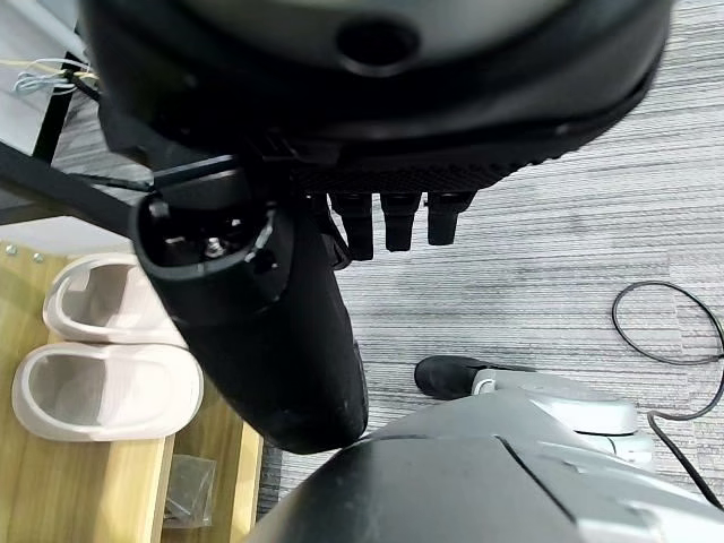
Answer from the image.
Operator: Give an estimate of the distance between the spot at pixel x=215, y=382 and the spot at pixel x=592, y=519. (in cm)
Robot: approximately 7.9 cm
Operator: Any idea how far the spot at pixel x=595, y=259 is from the spot at pixel x=714, y=134? (in cm)
Robot: approximately 26.0 cm
Operator: depth from camera for the spot at pixel x=69, y=322
(in cm)
Robot: approximately 34.1 cm
Operator: Which is at less depth: the spot at pixel x=592, y=519 or the spot at pixel x=152, y=354?
Robot: the spot at pixel x=592, y=519
Operator: Distance of the spot at pixel x=595, y=259 from the lens? (in cm)
Robot: approximately 51.8 cm
